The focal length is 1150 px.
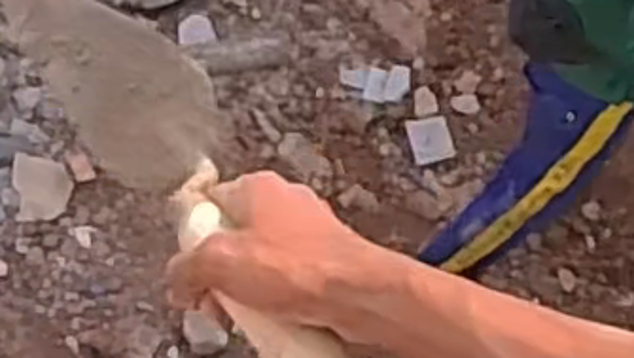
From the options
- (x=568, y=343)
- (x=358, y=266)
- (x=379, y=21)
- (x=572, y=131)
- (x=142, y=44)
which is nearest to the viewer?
(x=568, y=343)

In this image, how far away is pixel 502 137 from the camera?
9.031 ft

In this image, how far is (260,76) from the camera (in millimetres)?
2933

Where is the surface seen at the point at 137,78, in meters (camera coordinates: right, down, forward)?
(-0.103, -0.058, 0.655)

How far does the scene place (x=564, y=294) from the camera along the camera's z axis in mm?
2656

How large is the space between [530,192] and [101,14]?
62.54 inches

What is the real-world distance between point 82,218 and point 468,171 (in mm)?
919

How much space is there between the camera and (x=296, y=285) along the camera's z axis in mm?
537

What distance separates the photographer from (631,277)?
266.2 centimetres

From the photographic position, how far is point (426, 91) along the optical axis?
111.60 inches

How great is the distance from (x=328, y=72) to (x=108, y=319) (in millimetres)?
877

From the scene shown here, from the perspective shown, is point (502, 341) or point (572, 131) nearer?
point (502, 341)

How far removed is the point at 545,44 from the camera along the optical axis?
186.4 cm

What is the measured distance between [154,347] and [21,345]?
274 mm

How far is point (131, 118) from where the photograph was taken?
66.0cm

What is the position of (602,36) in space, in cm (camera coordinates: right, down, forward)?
(44.0, -21.8, 176.0)

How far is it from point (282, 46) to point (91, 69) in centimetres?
230.3

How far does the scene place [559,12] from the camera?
1.851 m

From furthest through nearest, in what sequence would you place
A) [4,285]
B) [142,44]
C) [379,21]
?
1. [379,21]
2. [4,285]
3. [142,44]

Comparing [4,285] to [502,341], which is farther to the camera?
[4,285]

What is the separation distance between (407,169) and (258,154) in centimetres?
36.5

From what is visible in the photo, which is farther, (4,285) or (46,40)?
(4,285)

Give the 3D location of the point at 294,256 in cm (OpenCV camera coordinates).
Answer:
(-1.1, 3.6, 53.6)
